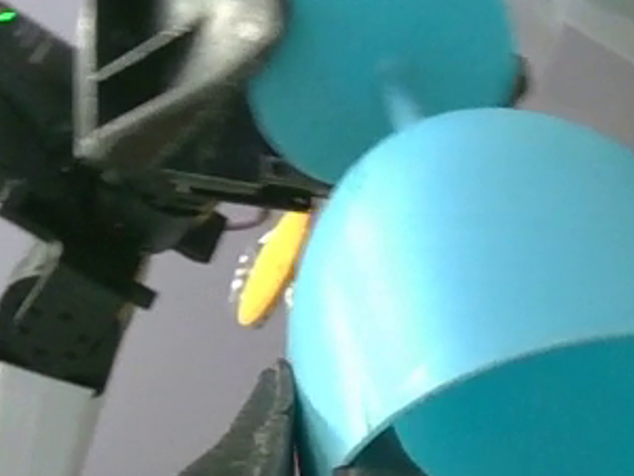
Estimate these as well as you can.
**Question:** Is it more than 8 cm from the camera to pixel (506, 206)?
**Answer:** yes

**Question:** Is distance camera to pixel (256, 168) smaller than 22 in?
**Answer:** yes

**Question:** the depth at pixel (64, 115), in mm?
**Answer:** 370 mm from the camera.

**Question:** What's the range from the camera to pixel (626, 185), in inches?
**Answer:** Estimated at 5.1 in.

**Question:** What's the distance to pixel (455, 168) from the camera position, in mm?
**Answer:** 137 mm or so.

